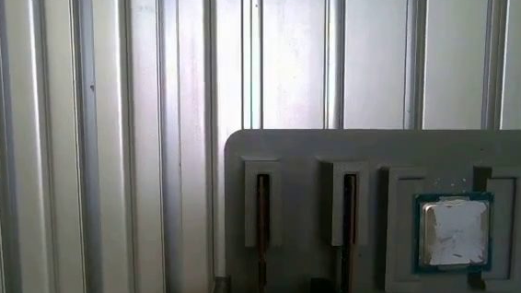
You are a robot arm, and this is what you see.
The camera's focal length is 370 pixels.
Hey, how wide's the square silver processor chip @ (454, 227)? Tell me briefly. Side to side, the width of the square silver processor chip @ (454, 227) is about 1.3 inches.
